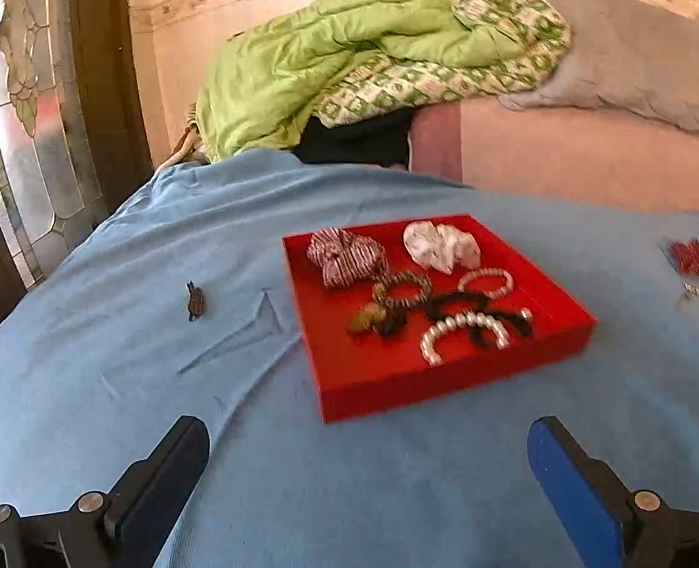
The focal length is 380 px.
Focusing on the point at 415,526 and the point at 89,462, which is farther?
the point at 89,462

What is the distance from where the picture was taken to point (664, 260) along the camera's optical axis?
416mm

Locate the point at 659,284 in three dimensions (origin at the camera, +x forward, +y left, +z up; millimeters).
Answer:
(367, -395, 7)

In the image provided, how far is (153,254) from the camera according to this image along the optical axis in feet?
1.521

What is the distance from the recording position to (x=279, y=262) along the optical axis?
44.8cm

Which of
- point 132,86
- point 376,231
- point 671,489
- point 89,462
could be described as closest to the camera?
point 671,489

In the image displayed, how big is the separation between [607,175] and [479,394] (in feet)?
2.059

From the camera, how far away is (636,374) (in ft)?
0.836

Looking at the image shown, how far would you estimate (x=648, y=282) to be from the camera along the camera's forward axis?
37.4cm

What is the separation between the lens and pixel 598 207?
585 millimetres

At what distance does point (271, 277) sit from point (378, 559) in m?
0.317

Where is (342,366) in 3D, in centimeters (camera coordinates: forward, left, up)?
(29.7, 0.6, -6.6)

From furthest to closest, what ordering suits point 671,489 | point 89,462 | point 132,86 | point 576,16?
point 132,86 → point 576,16 → point 89,462 → point 671,489

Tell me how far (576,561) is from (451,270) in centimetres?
30.3

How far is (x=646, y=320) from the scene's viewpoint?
1.030 ft

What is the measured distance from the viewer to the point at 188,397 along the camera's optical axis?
270 mm

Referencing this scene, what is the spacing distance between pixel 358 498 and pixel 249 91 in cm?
78.1

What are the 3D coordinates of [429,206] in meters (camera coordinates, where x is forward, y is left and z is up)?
(0.588, -0.127, 0.124)

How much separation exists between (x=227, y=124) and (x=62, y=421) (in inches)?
25.99

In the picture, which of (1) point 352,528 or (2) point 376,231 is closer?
(1) point 352,528

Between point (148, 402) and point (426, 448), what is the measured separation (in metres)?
0.216

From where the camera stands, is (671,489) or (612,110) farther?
(612,110)

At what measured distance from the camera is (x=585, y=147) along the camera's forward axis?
61.3 cm
